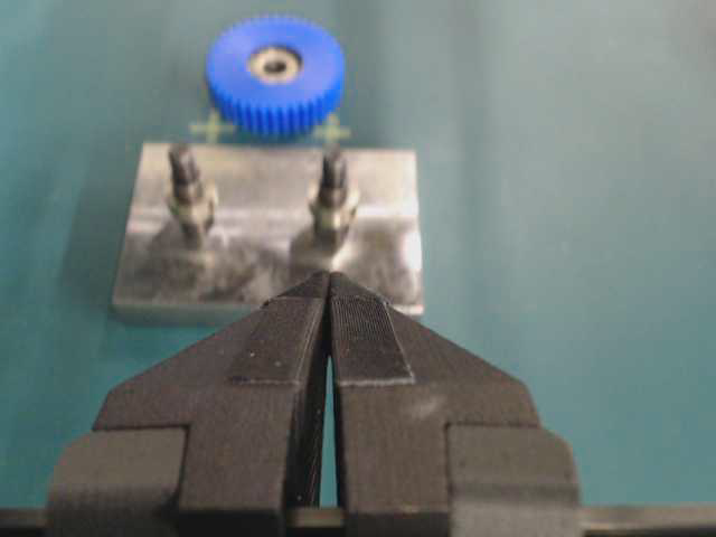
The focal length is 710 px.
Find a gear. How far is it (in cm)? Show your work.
Location: (274, 67)
Endpoints: (207, 76), (342, 76)
Span in the image = 342 - 207 = 135 px
Real span ≈ 7.9 cm
Distance from the camera = focal length * real span / span in the image = 710 * 7.9 / 135 = 41.5 cm
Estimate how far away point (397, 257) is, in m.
0.359
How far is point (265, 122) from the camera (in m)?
0.411
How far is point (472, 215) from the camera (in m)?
0.401
